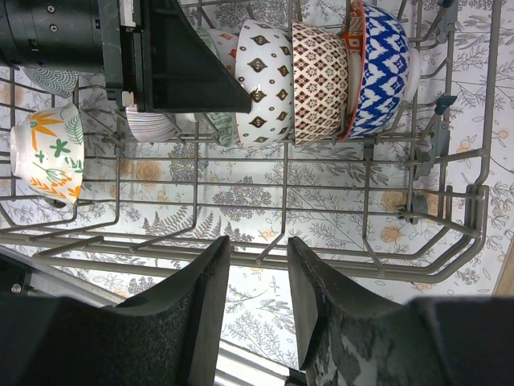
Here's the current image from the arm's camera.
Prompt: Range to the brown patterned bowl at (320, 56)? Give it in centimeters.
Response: Around 25.0 centimeters

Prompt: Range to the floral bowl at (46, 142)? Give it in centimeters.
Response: Around 32.5 centimeters

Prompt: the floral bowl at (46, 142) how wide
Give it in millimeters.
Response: Around 79 millimeters

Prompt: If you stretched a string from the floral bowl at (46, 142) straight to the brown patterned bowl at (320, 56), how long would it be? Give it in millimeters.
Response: Around 286 millimeters

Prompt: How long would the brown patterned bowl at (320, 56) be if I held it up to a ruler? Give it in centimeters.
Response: Around 9.2 centimeters

